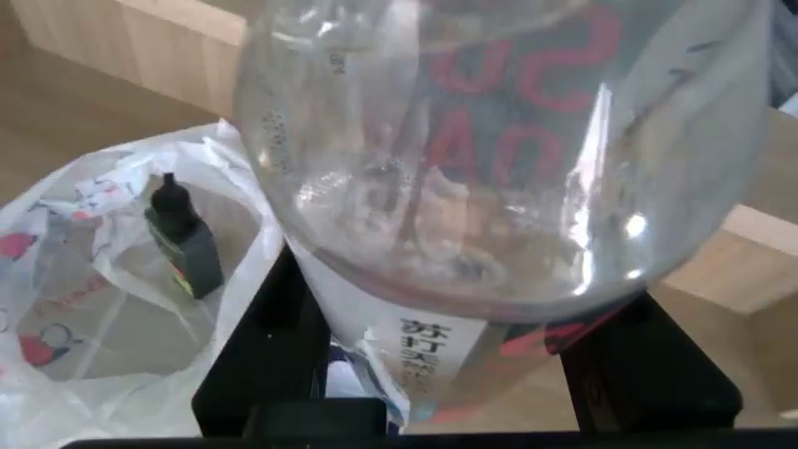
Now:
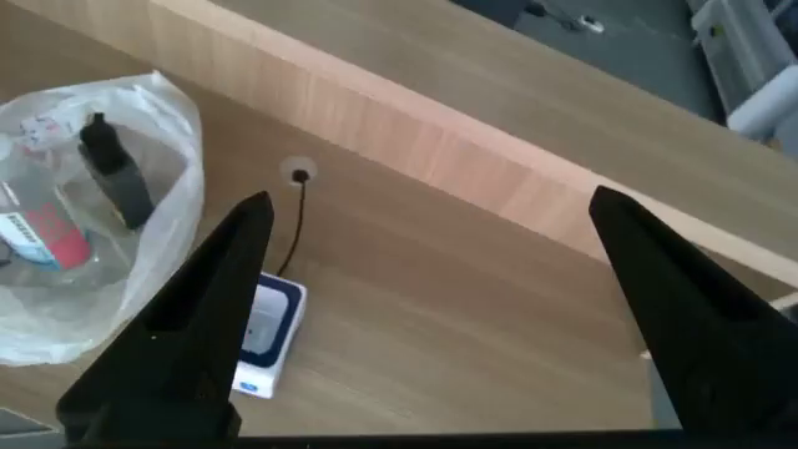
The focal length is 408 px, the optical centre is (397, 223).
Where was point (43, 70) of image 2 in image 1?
[89, 123]
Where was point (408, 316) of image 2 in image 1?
[514, 382]
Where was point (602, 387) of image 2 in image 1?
out of view
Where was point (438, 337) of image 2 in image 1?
[550, 405]
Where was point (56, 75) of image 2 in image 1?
[103, 127]
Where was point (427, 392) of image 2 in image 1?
out of view
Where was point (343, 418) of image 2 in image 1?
out of view
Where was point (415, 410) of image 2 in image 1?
out of view
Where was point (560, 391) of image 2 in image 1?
out of view
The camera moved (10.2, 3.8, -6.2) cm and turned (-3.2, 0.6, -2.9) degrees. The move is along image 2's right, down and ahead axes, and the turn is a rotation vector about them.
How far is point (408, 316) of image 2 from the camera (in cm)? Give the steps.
Match in image 1: (514, 382)
Lens distortion: small
Without the rotation = (514, 382) rotated by (3.2, -0.6, 2.9) degrees = (500, 361)
Disparity in x = 500 - 408 = 92 px
Pixels from centre = 500 - 397 = 103 px
Depth = (focal length * move right - pixels from centre * move ahead) / disparity = (408 * 10.2 - 103 * (-6.2)) / 92 = (4161.6 - (-638.6)) / 92 = 4800.2 / 92 = 52.2 cm
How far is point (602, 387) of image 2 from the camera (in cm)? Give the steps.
Match in image 1: out of view, so can't triangulate
Depth ≈ 55.7 cm
